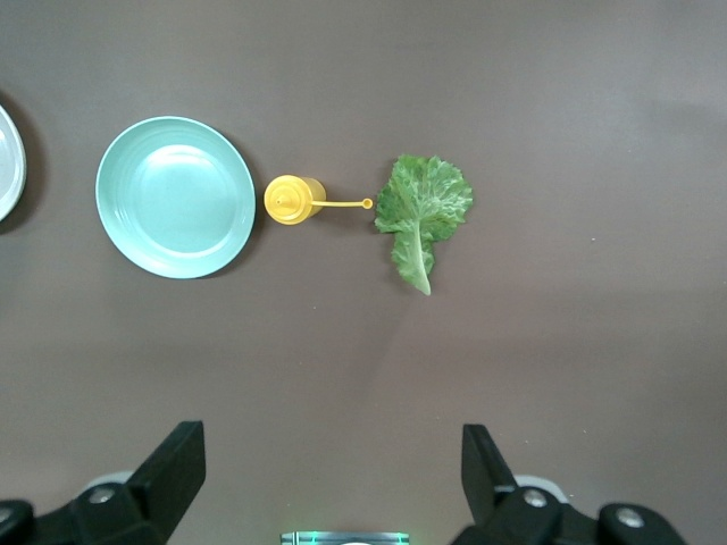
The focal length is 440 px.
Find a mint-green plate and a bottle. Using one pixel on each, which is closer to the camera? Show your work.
Mint-green plate: at (176, 196), depth ~ 56.1 cm
Bottle: at (293, 201), depth ~ 41.9 cm
Comparison: 41.9 < 56.1
Answer: bottle
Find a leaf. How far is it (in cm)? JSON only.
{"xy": [420, 215], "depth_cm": 54.9}
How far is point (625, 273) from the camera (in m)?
0.585
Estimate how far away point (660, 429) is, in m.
0.633
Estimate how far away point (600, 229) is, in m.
0.573
